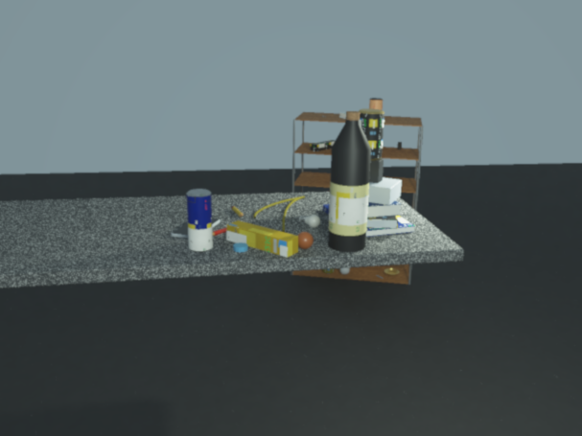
i need the depth for the can @ column 199, row 219
In metres, please.
Approximately 1.28 m
What's the spatial distance between the bottle @ column 349, row 187 and the can @ column 199, row 219? In metres, please.
Approximately 0.33 m
From this vantage point, how far off is the bottle @ column 349, row 187? In metres, please.
Approximately 1.27 m
whether pixel column 317, row 200 is farther from the viewer than pixel column 289, row 250
True or false?
True
What depth would a depth sensor at the camera report for pixel column 386, row 327? In metres, please.
Approximately 2.83 m
